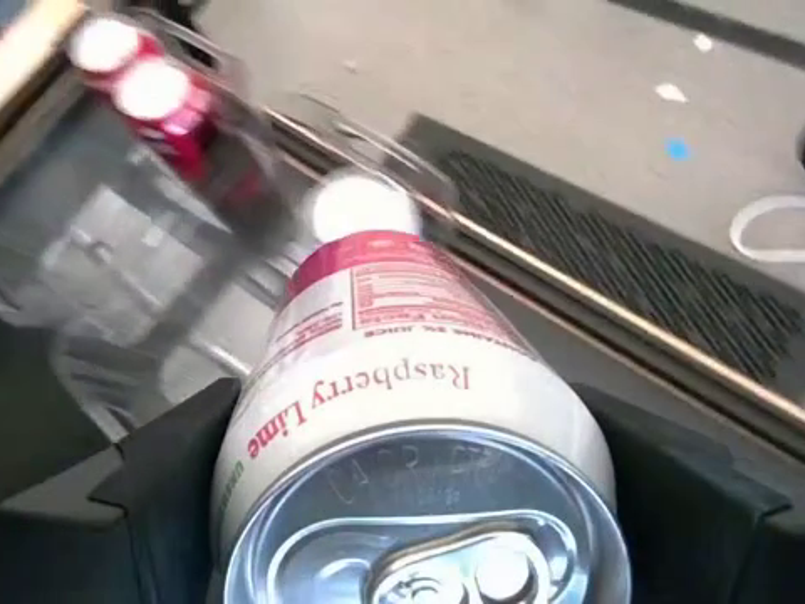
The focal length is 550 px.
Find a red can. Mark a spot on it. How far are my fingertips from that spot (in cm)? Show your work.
Where the fingertips would meet: pixel (408, 398), depth ≈ 10.9 cm
Red can: pixel (163, 99), depth ≈ 37.3 cm
Forward = object depth - fingertip depth = 37.3 - 10.9 = 26.4 cm
Right of the fingertips ≈ -14.3 cm
Down from the fingertips ≈ -16.1 cm
Straight-line distance = √(forward² + right² + down²) = √(26.4² + (-14.3)² + (-16.1)²) = 34.1 cm
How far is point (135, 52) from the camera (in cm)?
39.4
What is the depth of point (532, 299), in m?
0.403
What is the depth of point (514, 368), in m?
0.085
